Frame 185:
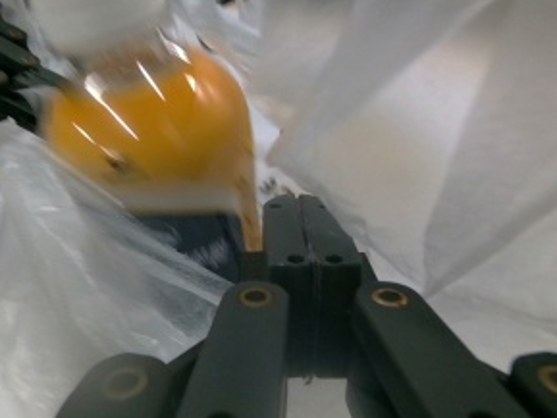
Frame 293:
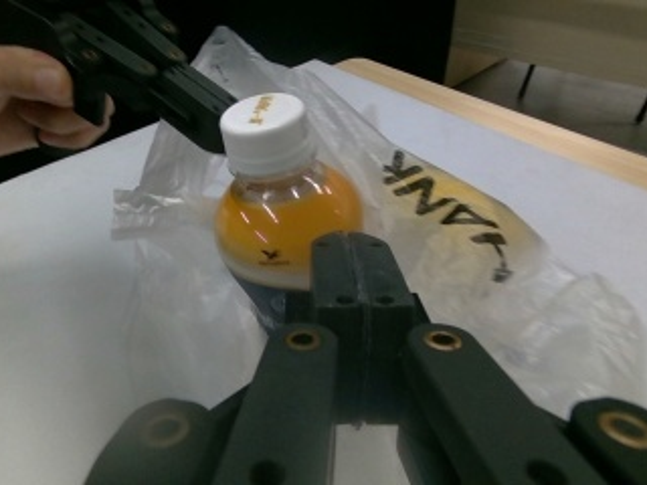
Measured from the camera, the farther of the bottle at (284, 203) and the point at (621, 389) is the point at (621, 389).
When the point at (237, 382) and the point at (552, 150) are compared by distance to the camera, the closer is the point at (237, 382).
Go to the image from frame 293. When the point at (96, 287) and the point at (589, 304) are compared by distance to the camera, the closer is the point at (589, 304).
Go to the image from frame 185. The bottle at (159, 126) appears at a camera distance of 10.3 cm.
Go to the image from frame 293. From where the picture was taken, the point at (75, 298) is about 33.0 cm away.
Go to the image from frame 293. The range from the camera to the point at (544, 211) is 33.7 cm.
